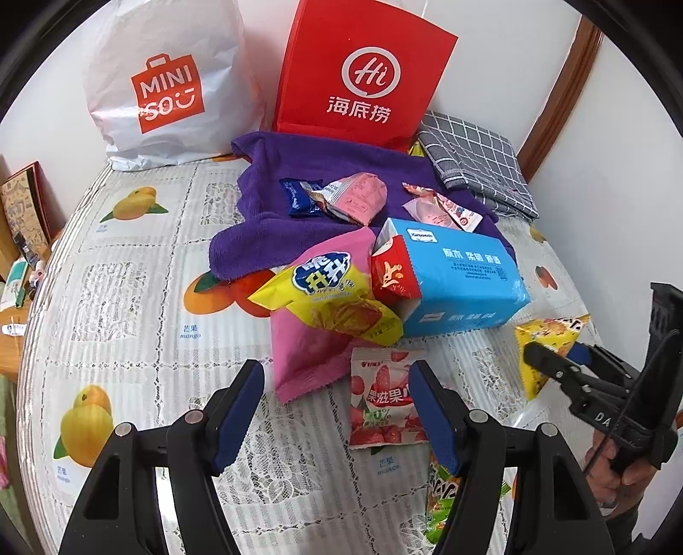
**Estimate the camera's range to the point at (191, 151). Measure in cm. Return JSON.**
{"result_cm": 28.2}

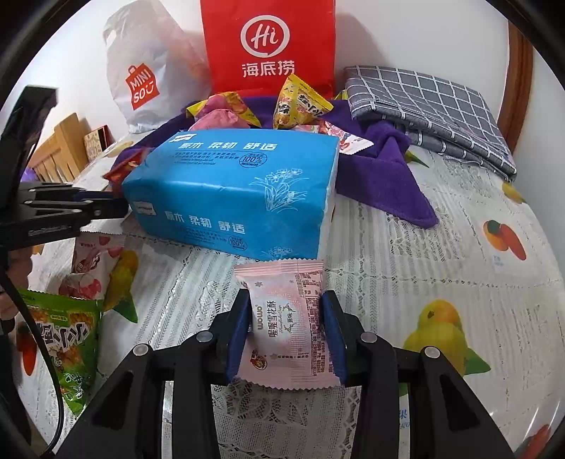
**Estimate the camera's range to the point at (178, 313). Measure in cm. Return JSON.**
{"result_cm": 12.1}

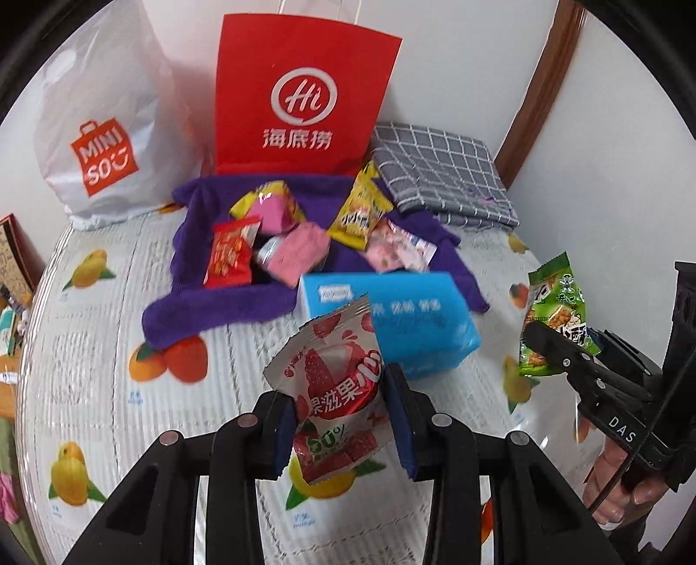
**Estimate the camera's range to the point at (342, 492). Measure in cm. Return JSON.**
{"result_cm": 17.0}

